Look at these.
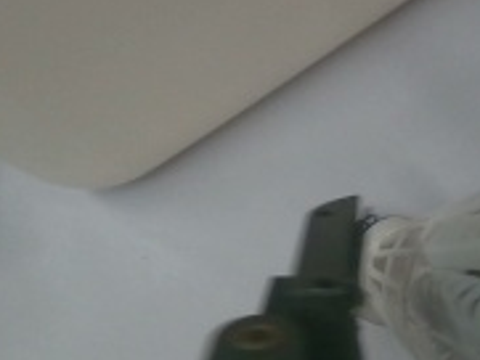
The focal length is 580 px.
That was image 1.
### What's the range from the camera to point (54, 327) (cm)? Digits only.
18.8

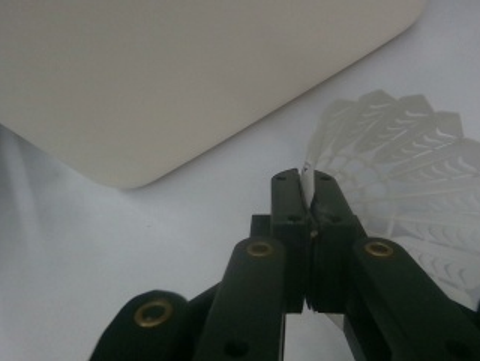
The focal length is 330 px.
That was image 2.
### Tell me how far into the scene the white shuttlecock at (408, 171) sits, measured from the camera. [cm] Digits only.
15.5

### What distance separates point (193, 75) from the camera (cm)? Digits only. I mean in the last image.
14.5

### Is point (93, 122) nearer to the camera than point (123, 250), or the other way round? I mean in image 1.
point (93, 122)

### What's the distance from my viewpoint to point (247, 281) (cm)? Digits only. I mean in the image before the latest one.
16.6

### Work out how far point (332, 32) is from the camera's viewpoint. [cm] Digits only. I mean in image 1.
16.9

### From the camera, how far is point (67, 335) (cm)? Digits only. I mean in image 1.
18.4

